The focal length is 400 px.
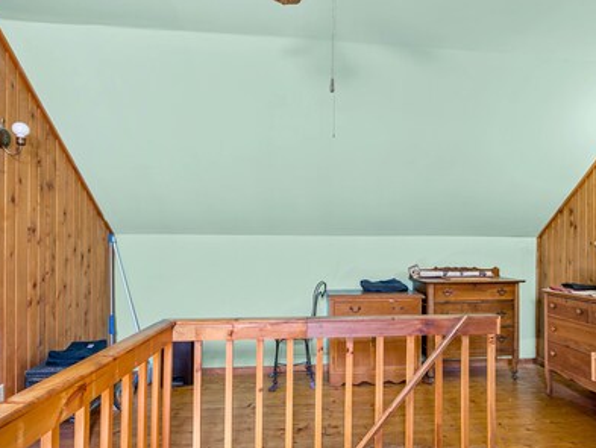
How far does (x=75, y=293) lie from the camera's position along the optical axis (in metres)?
3.26

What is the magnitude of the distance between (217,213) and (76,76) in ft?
4.59

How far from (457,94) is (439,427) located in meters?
2.14

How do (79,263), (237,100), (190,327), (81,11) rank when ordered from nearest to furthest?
(190,327) → (81,11) → (237,100) → (79,263)

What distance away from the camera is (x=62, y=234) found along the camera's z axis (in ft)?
10.2

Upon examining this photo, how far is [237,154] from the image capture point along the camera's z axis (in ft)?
10.4

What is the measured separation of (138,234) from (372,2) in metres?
2.87

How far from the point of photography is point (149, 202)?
3.54 metres

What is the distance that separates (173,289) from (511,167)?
10.5 ft

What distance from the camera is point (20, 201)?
2663 millimetres

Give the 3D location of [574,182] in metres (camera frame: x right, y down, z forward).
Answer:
(2.45, -0.36, 3.36)

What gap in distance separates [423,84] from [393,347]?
2009mm

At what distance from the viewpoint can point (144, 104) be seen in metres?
2.84

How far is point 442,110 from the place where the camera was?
2.86 m

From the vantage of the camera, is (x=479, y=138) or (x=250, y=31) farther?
(x=479, y=138)

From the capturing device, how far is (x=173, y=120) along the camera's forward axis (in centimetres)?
293

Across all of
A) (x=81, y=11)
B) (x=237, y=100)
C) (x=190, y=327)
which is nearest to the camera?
(x=190, y=327)

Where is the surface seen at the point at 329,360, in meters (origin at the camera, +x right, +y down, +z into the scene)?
(0.28, 1.17, 3.37)

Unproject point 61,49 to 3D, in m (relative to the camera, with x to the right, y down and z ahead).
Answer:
(-1.36, -1.01, 2.60)

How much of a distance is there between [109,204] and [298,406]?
7.39 feet

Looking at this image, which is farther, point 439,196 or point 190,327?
point 439,196

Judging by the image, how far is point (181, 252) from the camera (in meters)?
3.91

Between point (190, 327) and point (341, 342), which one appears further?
point (341, 342)
